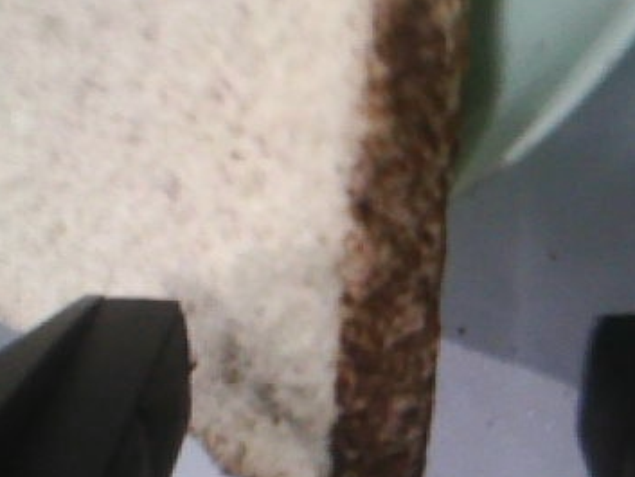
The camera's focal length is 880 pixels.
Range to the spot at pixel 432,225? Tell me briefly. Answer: About 107 millimetres from the camera.
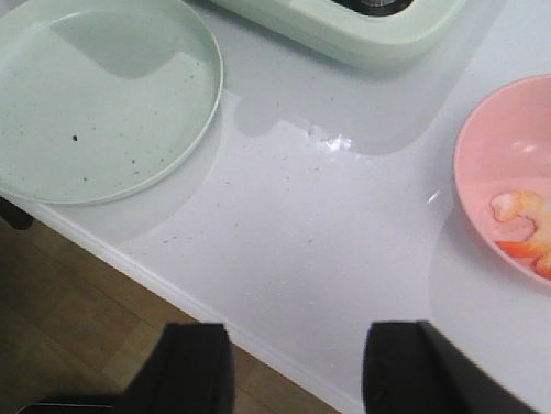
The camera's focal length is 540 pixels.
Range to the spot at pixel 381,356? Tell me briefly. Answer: About 97 millimetres from the camera.
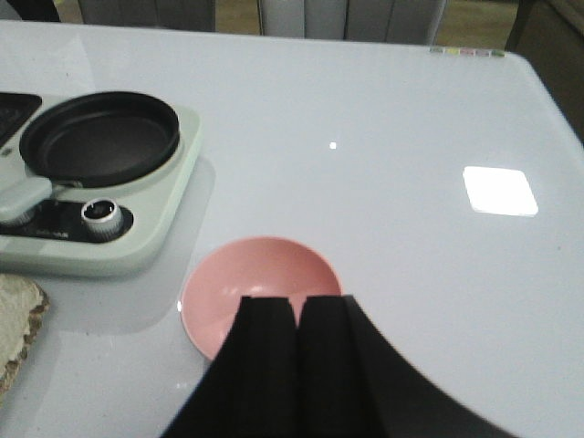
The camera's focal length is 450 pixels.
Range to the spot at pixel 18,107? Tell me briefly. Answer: About 554 millimetres from the camera.
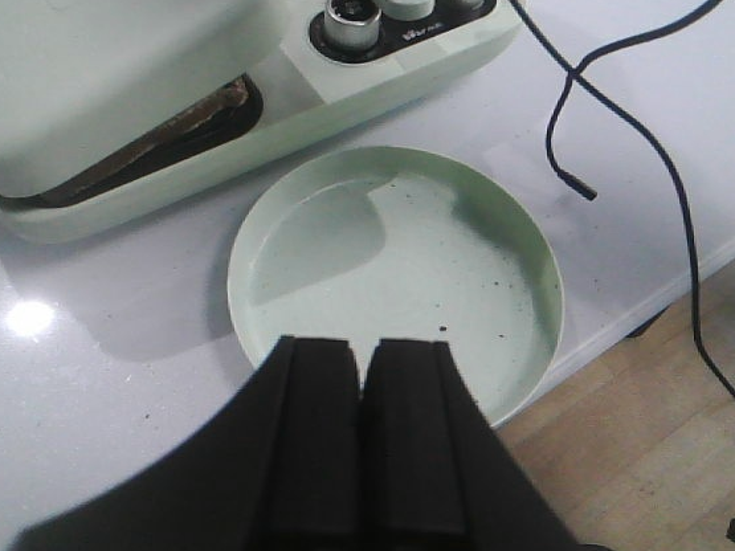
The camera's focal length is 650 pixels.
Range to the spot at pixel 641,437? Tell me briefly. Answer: About 1197 millimetres from the camera.
